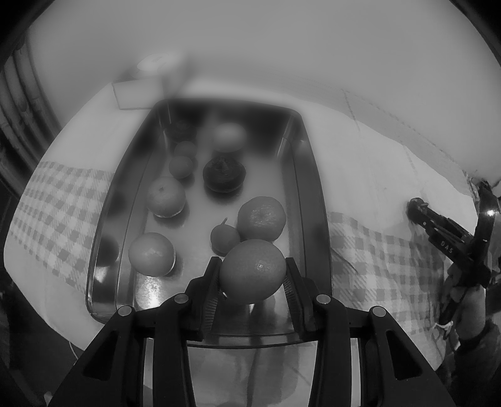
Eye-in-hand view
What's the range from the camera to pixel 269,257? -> Looks like 0.099m.
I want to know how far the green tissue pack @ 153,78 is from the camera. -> 0.200m from the camera.
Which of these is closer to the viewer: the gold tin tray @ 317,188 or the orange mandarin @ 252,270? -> The orange mandarin sits closer.
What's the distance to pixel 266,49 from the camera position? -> It's about 0.332m away.
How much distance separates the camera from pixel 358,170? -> Looks like 0.247m.
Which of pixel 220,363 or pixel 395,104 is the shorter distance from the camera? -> That would be pixel 220,363.
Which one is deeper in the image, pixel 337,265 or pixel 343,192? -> Pixel 343,192 lies farther out.
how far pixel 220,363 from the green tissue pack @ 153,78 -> 0.342m or so.
